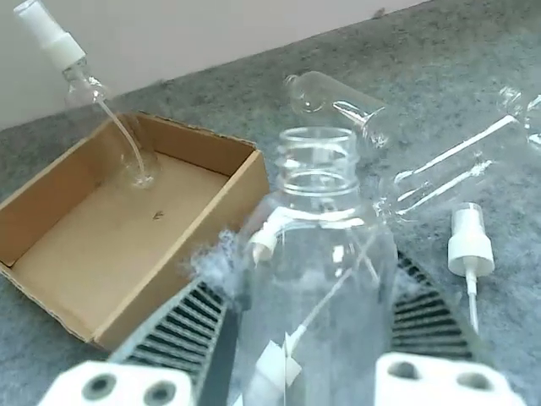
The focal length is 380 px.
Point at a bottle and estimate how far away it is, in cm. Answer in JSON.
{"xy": [132, 148], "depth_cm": 29.4}
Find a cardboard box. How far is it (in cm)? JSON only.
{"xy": [96, 251], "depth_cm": 28.0}
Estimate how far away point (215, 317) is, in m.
0.10
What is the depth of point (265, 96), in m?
0.38
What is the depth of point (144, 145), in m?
0.30
